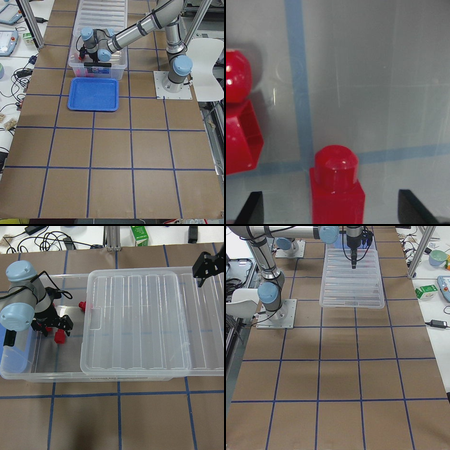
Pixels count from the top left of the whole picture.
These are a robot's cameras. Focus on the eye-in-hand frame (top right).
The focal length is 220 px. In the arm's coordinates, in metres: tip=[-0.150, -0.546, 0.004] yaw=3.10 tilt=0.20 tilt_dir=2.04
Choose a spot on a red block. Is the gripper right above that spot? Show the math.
Red block: at (337, 189)
Spot straight below the gripper: (329, 195)
Offset right in the image ≈ 0.001 m
Offset up in the image ≈ 0.021 m
Image right, in the arm's axes = (cos(yaw), sin(yaw)) = (cos(3.10), sin(3.10)) = (-0.999, 0.042)
Image up, in the arm's axes = (-sin(yaw), cos(yaw)) = (-0.042, -0.999)
Move = offset right · image right + offset up · image up = 0.001 · (-0.999, 0.042) + 0.021 · (-0.042, -0.999) = (-0.002, -0.021) m
Goal = tip + move = (-0.150, -0.546) + (-0.002, -0.021) = (-0.152, -0.567) m
Length of the move = √((-0.002)² + (-0.021)²) = 0.021 m
Lined up (within 0.02 m)? 0.021 ≥ 0.02, so no
